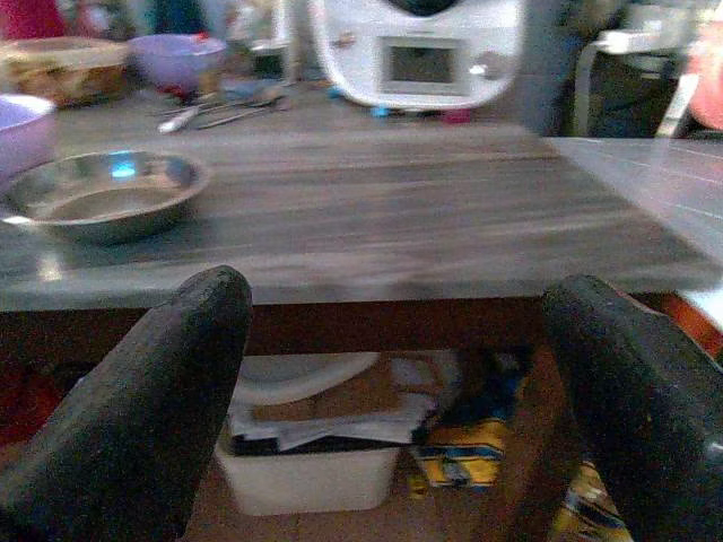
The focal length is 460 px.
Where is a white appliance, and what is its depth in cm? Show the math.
Pixel: (392, 53)
Edge pixels: (319, 54), (520, 54)
Size in the image = 520 - 319 = 201 px
Actual size ≈ 27.3 cm
Depth = focal length * actual size / size in the image = 460 * 27.3 / 201 = 62.5 cm
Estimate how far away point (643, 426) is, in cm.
6.7
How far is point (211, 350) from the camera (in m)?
0.078
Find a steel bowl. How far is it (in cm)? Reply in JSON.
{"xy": [109, 198], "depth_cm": 35.4}
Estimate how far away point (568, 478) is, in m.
0.487
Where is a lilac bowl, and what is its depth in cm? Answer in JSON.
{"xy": [18, 106], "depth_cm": 38.3}
